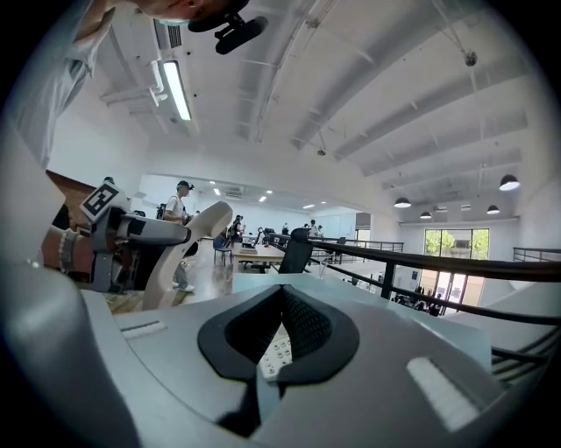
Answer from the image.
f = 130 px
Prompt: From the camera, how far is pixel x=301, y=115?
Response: Approximately 2.466 m.

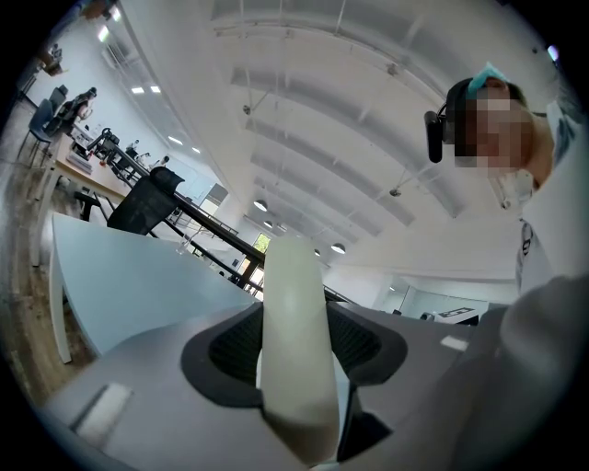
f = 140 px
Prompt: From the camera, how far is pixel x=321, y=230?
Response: Approximately 6.097 m.

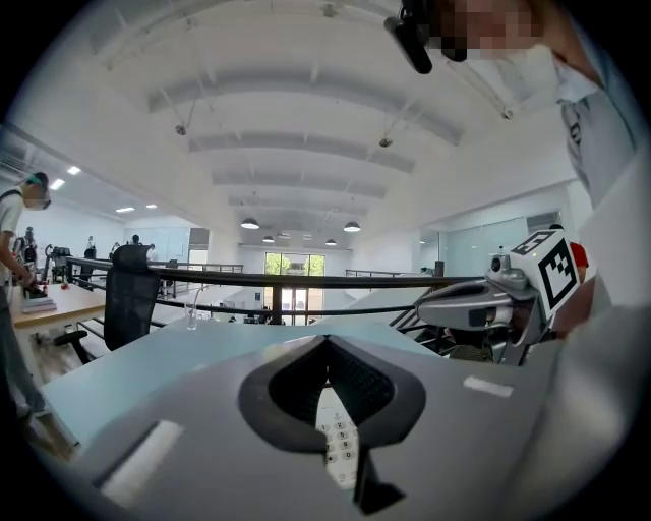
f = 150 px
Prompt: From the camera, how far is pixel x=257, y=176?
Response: Approximately 4.016 m.

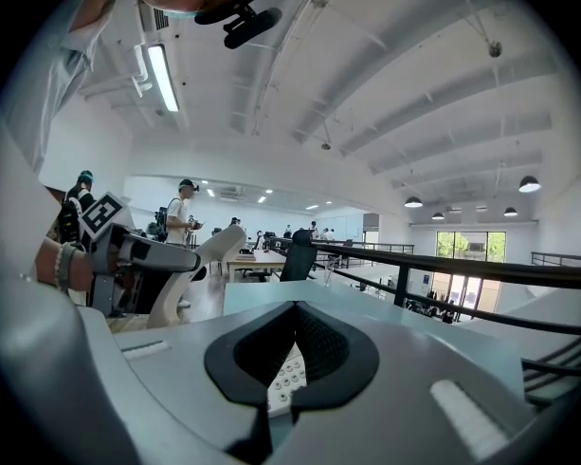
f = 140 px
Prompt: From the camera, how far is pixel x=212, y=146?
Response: Approximately 2.861 m.

